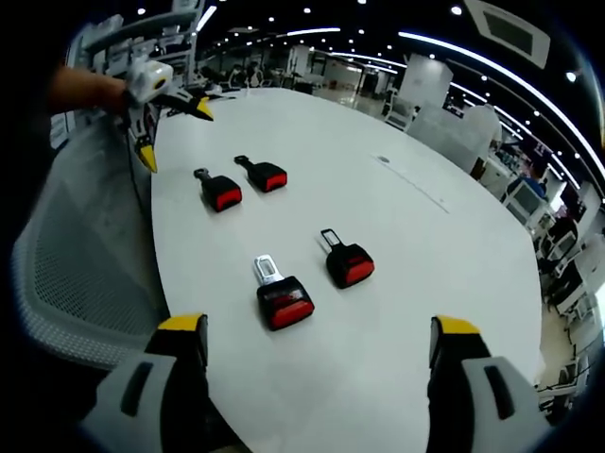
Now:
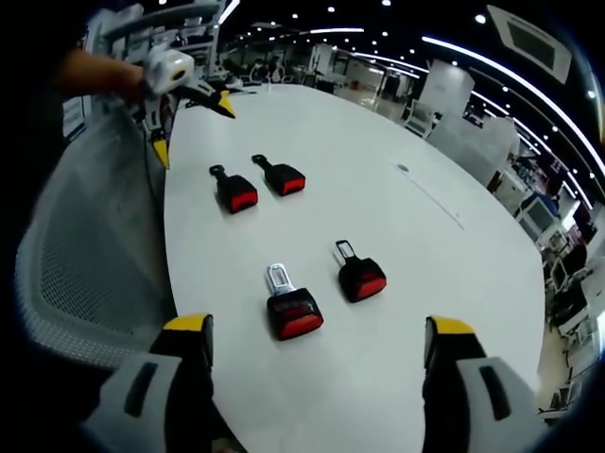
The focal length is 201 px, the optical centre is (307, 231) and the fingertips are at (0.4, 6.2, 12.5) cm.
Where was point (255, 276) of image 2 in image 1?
[243, 269]
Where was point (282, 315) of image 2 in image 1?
[272, 304]
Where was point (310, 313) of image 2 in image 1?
[300, 300]
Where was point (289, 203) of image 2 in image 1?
[273, 199]
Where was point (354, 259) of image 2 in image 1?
[340, 245]
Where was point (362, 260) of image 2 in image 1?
[348, 247]
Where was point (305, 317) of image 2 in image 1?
[296, 304]
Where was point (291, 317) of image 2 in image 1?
[281, 305]
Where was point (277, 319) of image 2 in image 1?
[268, 309]
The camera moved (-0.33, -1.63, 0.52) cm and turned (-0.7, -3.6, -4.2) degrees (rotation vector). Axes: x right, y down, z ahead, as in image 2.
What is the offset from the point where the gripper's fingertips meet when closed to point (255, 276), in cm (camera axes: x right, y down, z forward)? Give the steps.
Match in image 1: (243, 269)
Lens distortion: too large to triangulate
Depth by eye ≈ 23.6 cm
Right of the camera ≈ -6.4 cm
Down from the camera ≈ 5.6 cm
Offset = (right, down, depth) − fingertips = (-6.4, 5.6, 23.6) − (0.4, 6.2, 12.5) = (-6.8, -0.6, 11.1) cm
Would the fingertips close on that exact spot? no
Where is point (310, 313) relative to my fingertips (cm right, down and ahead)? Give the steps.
Match in image 1: (300, 300)
Lens distortion: too large to triangulate
Depth by eye ≈ 19.2 cm
Right of the camera ≈ 0.3 cm
Down from the camera ≈ 8.4 cm
Offset = (right, down, depth) − fingertips = (0.3, 8.4, 19.2) − (0.4, 6.2, 12.5) = (-0.1, 2.2, 6.7) cm
Would the fingertips close on that exact spot? no
